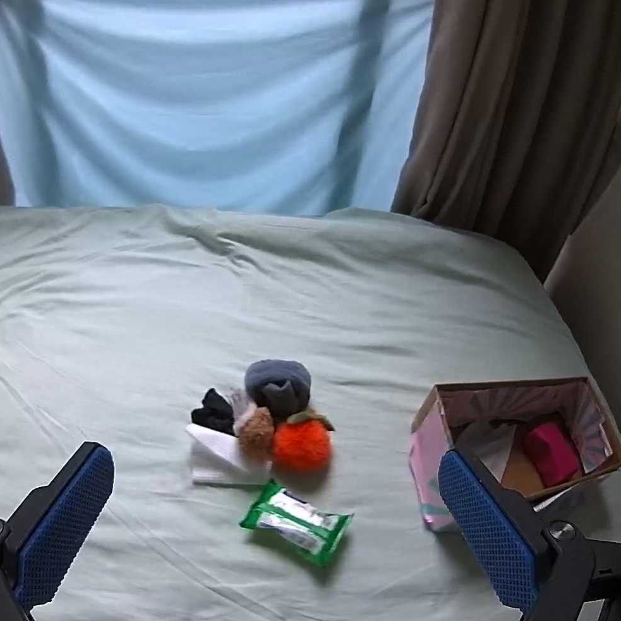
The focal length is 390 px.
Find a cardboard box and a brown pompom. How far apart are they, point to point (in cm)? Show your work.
Cardboard box: at (458, 402), depth ≈ 48.4 cm
Brown pompom: at (258, 430), depth ≈ 44.3 cm
Difference in the image plane ≈ 26.8 cm
Depth difference = 48.4 - 44.3 = 4.1 cm
Distance = √(difference in the image plane² + depth difference²) = √(26.8² + 4.1²) = 27.1 cm
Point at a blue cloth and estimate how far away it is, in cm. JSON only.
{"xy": [251, 91], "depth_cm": 85.8}
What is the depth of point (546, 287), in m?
0.96
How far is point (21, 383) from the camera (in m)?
0.51
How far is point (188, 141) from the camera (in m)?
0.95
